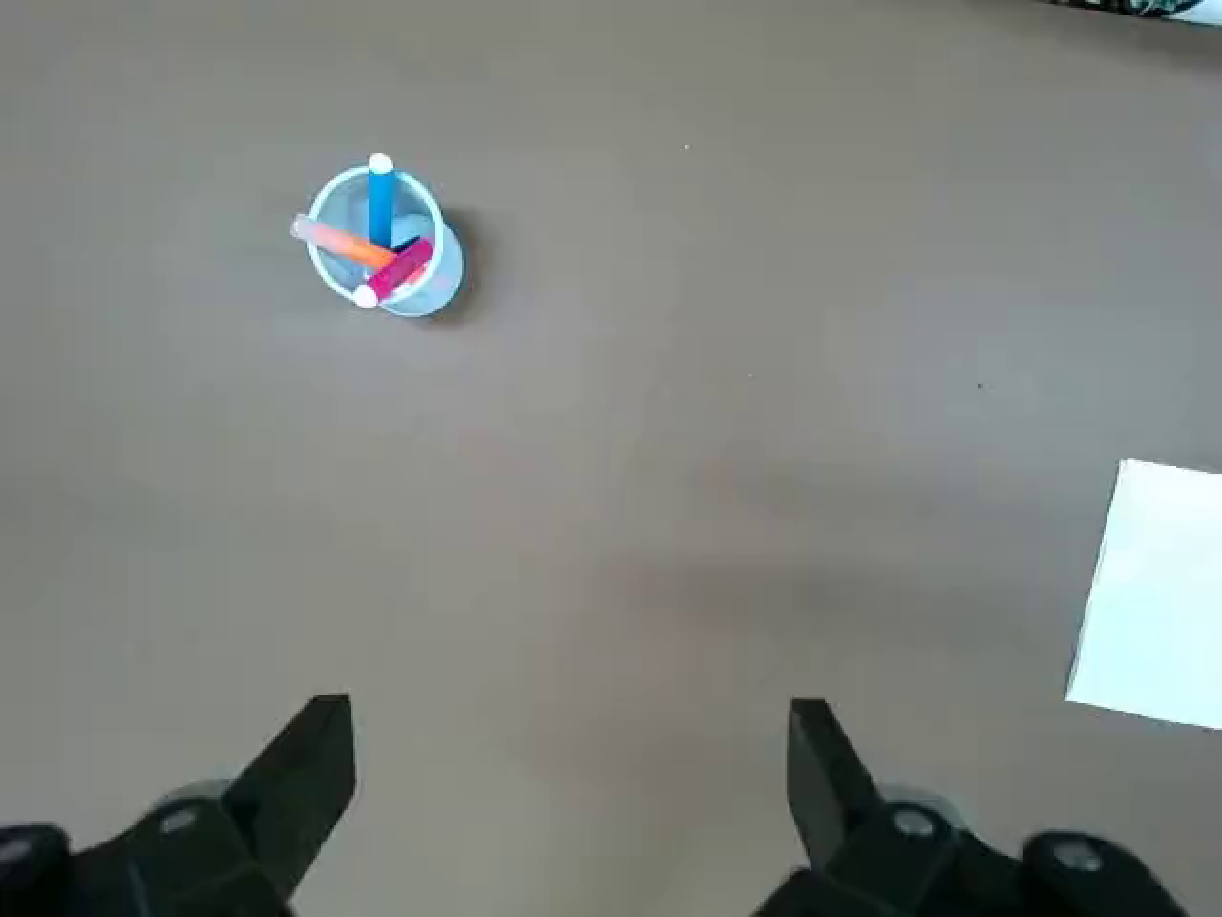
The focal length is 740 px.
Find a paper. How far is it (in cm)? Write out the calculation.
Position in the image: (1148, 660)
Edges: (1143, 714), (1183, 471)
Apparent size = √((1183 − 1143)² + (714 − 471)²) = 246 px
Real size ≈ 21.2 cm
Depth = focal length × real size ÷ apparent size = 740 × 21.2 ÷ 246 = 63.8 cm
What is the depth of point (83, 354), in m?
0.591
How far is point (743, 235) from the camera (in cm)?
58.6
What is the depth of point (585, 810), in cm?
64.0
